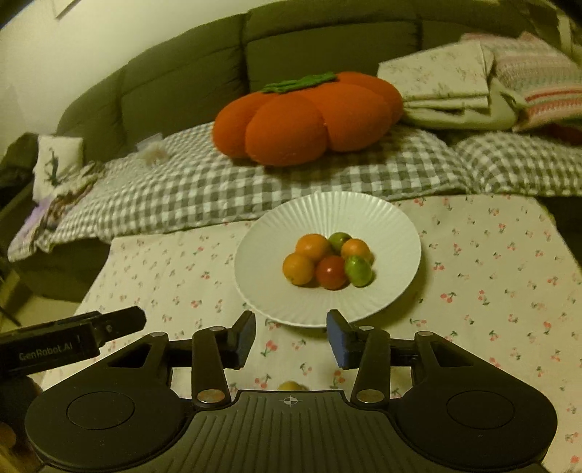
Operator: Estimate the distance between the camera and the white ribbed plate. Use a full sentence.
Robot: The z-distance from the camera to the white ribbed plate is 13.2 inches.
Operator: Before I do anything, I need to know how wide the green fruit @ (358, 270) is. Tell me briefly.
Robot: In reality, the green fruit @ (358, 270) is 1.0 inches wide.
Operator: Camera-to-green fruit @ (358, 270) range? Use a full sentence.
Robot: The camera sees the green fruit @ (358, 270) at a depth of 10.4 inches.
